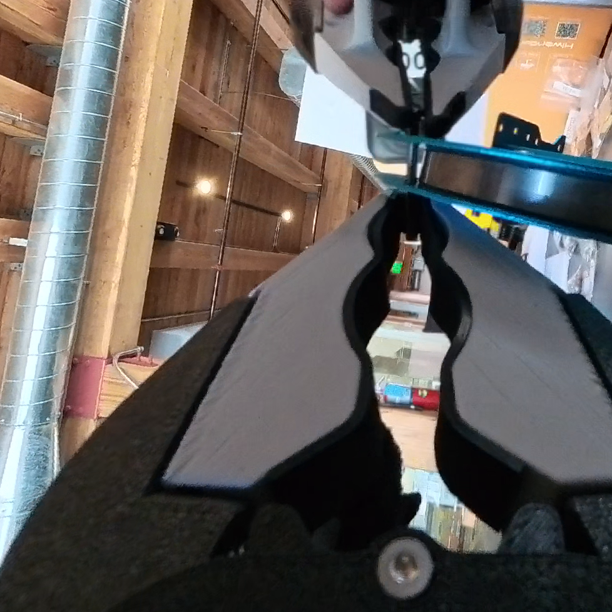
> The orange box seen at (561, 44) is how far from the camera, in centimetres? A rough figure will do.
34
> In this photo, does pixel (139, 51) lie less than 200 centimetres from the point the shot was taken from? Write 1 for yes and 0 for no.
0
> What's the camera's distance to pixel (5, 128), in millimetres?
2909
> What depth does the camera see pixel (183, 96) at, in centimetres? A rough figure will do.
395
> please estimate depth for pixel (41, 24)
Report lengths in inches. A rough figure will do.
110
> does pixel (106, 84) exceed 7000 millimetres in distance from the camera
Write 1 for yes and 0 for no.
0
